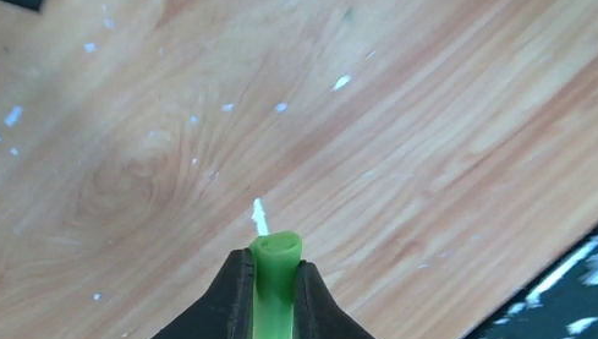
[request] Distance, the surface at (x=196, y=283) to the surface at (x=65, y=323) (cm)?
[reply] roughly 5.7 cm
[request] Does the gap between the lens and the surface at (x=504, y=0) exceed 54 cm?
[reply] No.
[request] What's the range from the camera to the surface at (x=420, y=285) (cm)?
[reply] Somewhere near 24.6 cm.
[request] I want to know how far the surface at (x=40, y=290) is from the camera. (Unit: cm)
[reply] Somewhere near 20.8 cm.
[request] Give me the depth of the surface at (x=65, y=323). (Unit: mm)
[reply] Roughly 213 mm from the viewpoint.
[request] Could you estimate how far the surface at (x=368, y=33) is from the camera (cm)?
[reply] I'd estimate 21.4 cm.
